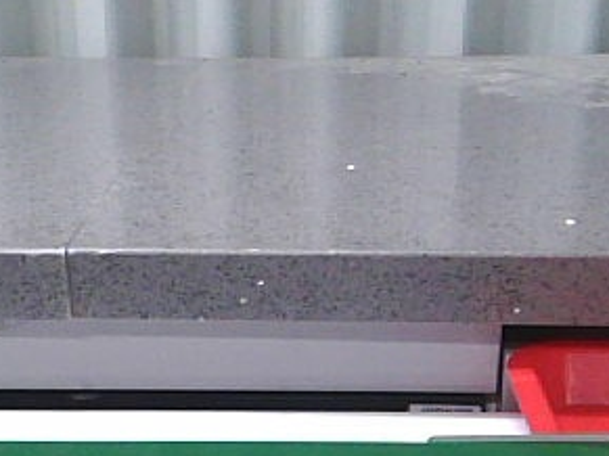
Depth estimate for the surface at (x=605, y=264), please.
a. 33 inches
b. 54 inches
c. 12 inches
d. 20 inches
d
Distance between the surface at (x=375, y=53) and the surface at (x=220, y=367) please
a. 21 inches
b. 5 inches
c. 10 inches
a
How far does the surface at (x=57, y=339) lie from the point of view of this shot?
a. 47 inches
b. 22 inches
b
Under 30 inches from the camera, the surface at (x=605, y=316)?
a. No
b. Yes
b
camera to the surface at (x=375, y=53) distance pls
a. 20 inches
b. 40 inches
c. 80 inches
d. 163 inches
b
what is distance of the surface at (x=170, y=390) to the camera
a. 22 inches
b. 123 inches
c. 69 inches
d. 39 inches
a
Which of the two, the surface at (x=220, y=367) or the surface at (x=448, y=40), is further from the camera?
a. the surface at (x=220, y=367)
b. the surface at (x=448, y=40)
b
